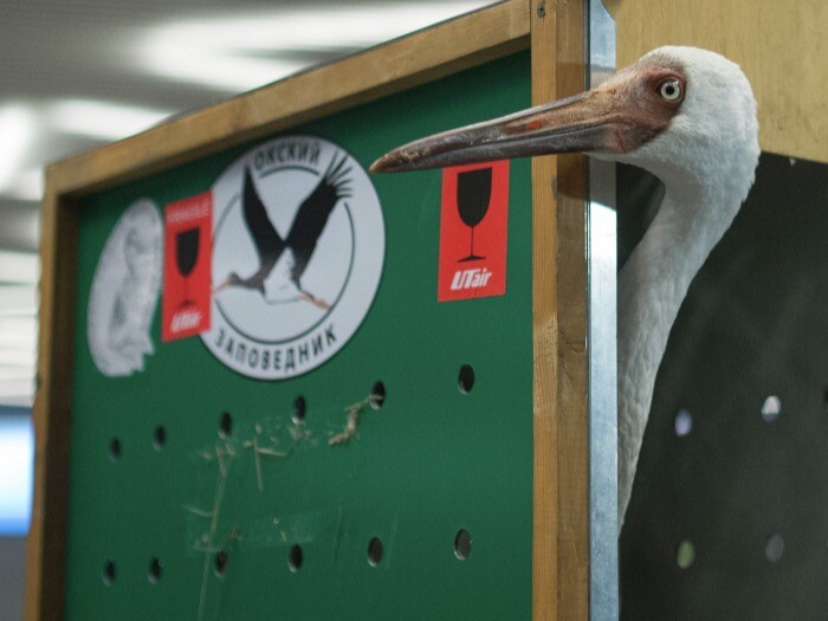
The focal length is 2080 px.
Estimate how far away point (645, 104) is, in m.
1.409
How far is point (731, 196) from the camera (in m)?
1.469
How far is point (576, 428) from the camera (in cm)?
139.6
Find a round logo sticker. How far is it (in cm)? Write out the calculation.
Position in the image: (291, 257)
Opposite edges: (267, 377), (315, 138)
Apparent size = √((315 − 267)² + (377 − 138)²) = 244 px
Physical size ≈ 19.5 cm
Distance = focal length × physical size ÷ apparent size = 2080 × 19.5 ÷ 244 = 166.2 cm
